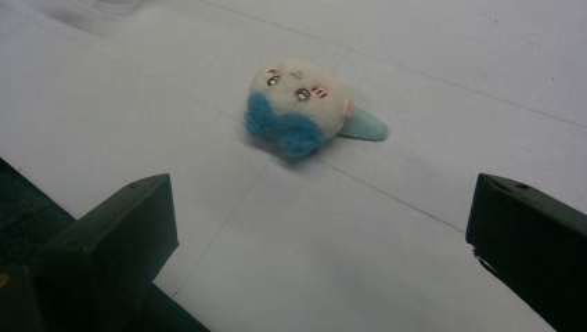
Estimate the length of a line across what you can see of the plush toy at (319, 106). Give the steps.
Real span ≈ 5.3 cm
Edge pixels: (292, 158), (335, 77)
Apparent span = √((335 - 292)² + (158 - 77)²) = 92 px
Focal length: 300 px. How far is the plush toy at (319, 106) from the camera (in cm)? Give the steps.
Depth = focal length · real span / apparent span = 300 · 5.3 / 92 = 17.3 cm
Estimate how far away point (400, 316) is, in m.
0.143
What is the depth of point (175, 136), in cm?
20.7
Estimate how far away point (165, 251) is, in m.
0.085
